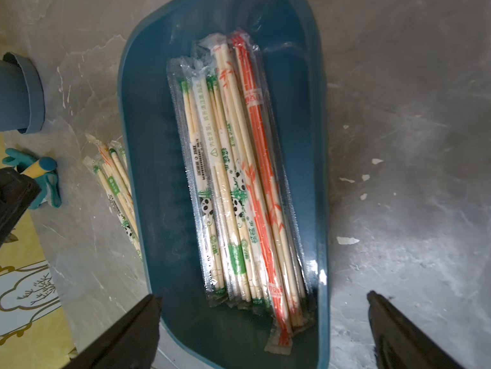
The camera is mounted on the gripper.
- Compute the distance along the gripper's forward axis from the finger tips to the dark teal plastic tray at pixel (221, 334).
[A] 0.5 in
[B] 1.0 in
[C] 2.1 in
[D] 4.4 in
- C
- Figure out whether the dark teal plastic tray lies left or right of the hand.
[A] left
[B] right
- A
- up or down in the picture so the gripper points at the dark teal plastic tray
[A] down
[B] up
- A
